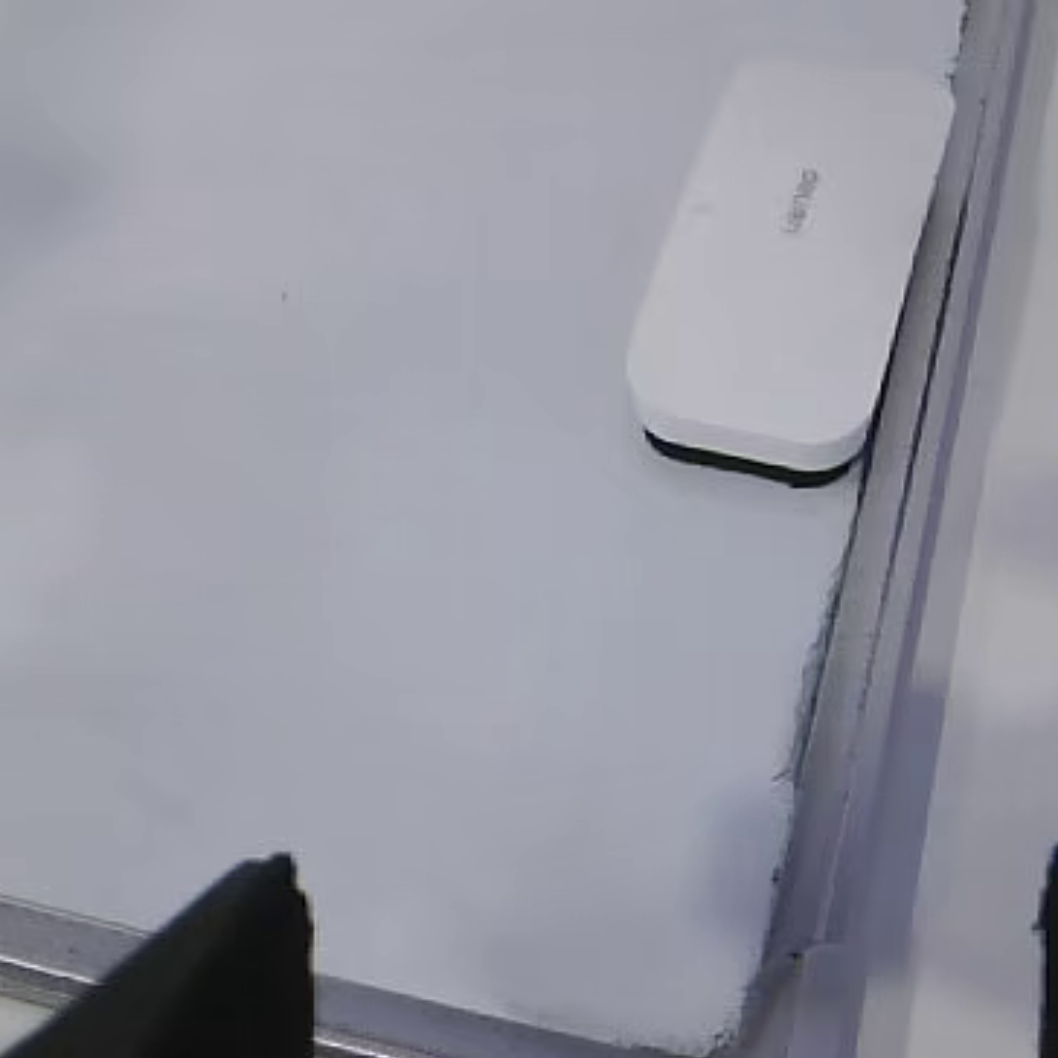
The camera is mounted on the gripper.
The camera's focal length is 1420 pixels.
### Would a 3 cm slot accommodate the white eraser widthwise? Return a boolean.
false

